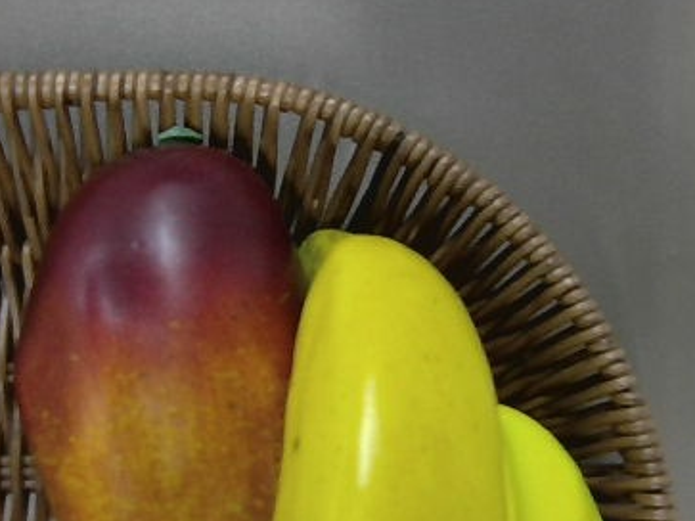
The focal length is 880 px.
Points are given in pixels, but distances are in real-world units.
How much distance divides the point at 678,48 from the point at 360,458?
0.556 ft

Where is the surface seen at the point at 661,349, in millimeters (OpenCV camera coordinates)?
(89, 25, 247)

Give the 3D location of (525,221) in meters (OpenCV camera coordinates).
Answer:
(0.043, -0.009, 0.211)

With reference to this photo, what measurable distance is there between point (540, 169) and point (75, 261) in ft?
0.43

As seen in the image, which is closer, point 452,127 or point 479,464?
point 479,464

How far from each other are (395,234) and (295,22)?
0.07 metres

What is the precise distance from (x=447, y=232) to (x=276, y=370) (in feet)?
0.20

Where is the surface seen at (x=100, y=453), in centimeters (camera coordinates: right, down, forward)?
(-5.0, 3.9, 18.5)

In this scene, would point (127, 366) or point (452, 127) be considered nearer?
point (127, 366)

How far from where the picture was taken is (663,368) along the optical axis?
9.69 inches

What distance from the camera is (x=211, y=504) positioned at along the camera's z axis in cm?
18.3

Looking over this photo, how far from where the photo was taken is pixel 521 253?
213mm

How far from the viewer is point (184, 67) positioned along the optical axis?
0.25 metres

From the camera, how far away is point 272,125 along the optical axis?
212mm

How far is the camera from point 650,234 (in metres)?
0.25

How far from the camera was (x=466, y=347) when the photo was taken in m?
0.18

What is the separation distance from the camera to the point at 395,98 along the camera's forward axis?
0.25 m

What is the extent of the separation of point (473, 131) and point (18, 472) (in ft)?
0.50

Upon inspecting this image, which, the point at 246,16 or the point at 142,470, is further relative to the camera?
the point at 246,16

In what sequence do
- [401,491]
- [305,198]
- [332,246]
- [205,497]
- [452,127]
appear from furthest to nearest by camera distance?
1. [452,127]
2. [305,198]
3. [332,246]
4. [205,497]
5. [401,491]

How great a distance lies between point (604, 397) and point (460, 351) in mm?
61

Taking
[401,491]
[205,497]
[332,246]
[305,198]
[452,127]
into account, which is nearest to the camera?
[401,491]

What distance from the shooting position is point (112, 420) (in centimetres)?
18.5
